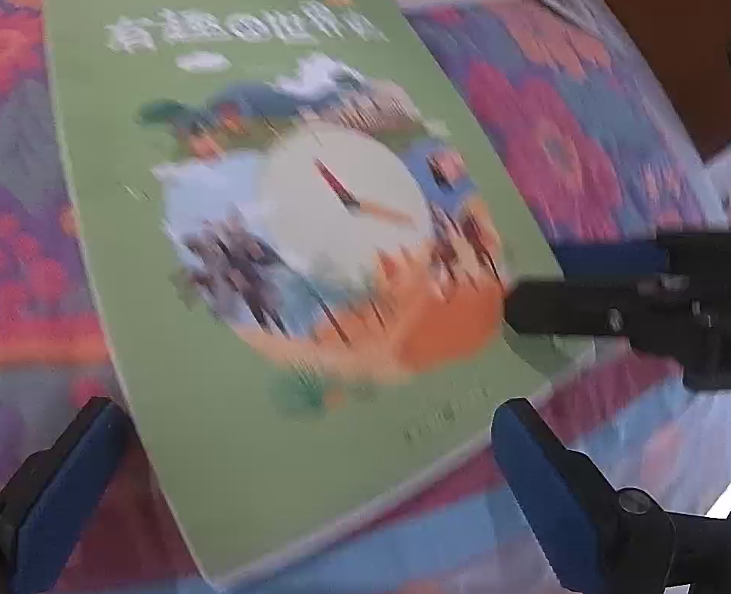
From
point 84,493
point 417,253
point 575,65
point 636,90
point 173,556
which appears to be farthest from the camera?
point 636,90

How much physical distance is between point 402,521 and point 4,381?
0.116 metres

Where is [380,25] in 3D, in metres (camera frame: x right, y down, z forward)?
(0.010, -0.125, 0.192)

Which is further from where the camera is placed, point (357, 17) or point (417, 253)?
point (357, 17)

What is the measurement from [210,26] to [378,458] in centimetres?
16.2

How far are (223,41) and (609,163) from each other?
24.5 cm

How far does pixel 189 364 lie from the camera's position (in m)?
0.110

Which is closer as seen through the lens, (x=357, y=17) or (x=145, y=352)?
(x=145, y=352)

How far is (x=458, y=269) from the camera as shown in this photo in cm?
16.0

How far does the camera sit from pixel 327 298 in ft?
0.440

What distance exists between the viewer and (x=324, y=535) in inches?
4.43

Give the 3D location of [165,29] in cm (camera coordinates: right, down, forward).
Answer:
(-7.1, -9.9, 14.1)

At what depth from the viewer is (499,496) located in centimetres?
14.4

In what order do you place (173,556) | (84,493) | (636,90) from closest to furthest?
1. (84,493)
2. (173,556)
3. (636,90)

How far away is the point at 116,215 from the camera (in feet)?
0.371

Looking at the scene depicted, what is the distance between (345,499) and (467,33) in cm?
25.2

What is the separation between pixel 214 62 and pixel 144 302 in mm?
92

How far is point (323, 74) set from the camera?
0.541ft

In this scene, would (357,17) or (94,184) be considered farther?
(357,17)

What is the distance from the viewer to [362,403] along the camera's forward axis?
12.7 cm

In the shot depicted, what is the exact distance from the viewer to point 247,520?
0.104 m

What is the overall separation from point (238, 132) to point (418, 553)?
14.2 cm

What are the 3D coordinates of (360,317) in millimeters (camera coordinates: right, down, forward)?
(-1, 6, 137)
